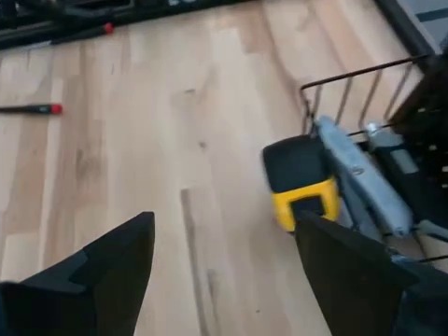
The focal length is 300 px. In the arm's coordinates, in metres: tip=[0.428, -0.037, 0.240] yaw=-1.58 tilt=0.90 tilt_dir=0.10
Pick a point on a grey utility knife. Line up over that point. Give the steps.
Grey utility knife: pixel (361, 175)
Where the gripper would land: (238, 302)
Error right in the image ≈ 0.132 m
Error up in the image ≈ 0.110 m
Image right, in the arm's axes = (cos(yaw), sin(yaw)) = (cos(-1.58), sin(-1.58)) = (-0.009, -1.000)
Image up, in the arm's axes = (-sin(yaw), cos(yaw)) = (1.000, -0.009)
Move = error right × image right + error up × image up = 0.132 × (-0.009, -1.000) + 0.110 × (1.000, -0.009) = (0.109, -0.133) m
Goal = tip + move = (0.428, -0.037) + (0.109, -0.133) = (0.537, -0.170) m
Distance to move = √(0.109² + (-0.133)²) = 0.172 m
Lined up already (within 0.02 m)? 0.172 ≥ 0.02, so no
